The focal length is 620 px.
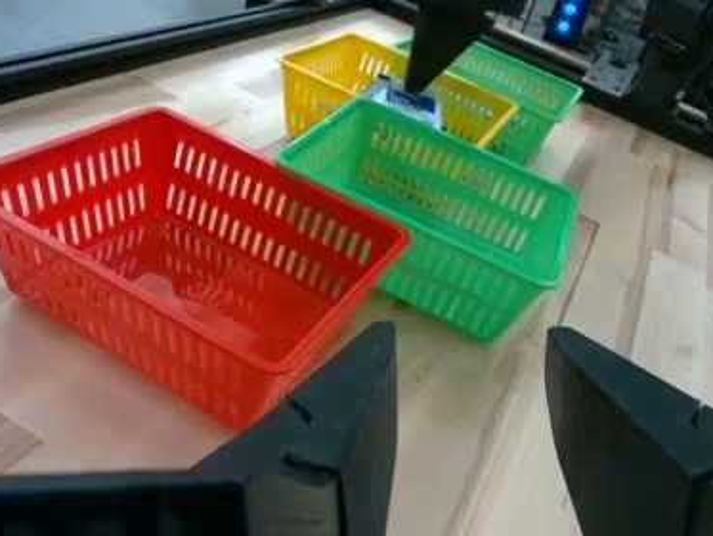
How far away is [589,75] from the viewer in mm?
714

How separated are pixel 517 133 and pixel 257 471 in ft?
1.568

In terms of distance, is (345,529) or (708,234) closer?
(345,529)

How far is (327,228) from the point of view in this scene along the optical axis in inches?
12.57

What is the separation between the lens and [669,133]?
0.666 m

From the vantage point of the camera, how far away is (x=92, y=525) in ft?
0.126

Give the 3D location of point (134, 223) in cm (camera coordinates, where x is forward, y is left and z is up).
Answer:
(35.0, 11.9, 2.5)

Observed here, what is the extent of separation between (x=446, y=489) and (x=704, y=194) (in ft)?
1.504

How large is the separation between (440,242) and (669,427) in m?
0.246

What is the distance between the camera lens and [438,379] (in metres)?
0.317

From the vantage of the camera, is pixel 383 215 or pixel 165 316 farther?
pixel 383 215

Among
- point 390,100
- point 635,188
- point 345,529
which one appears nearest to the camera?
point 345,529

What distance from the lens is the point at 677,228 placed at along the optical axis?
0.504 m

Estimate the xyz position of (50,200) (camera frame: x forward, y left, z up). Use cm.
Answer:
(30.1, 14.0, 3.2)

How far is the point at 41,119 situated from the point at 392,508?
33.3 cm

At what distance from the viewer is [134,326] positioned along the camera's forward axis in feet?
0.846

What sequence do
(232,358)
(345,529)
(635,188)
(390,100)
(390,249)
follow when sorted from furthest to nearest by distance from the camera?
(635,188), (390,100), (390,249), (232,358), (345,529)

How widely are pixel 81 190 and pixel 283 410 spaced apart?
0.275m

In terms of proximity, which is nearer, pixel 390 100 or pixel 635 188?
pixel 390 100

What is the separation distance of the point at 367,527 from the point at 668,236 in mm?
485

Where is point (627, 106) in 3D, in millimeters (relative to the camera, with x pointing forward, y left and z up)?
(680, -315, 187)

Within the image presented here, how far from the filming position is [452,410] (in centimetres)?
30.3

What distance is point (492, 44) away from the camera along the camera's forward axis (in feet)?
2.477
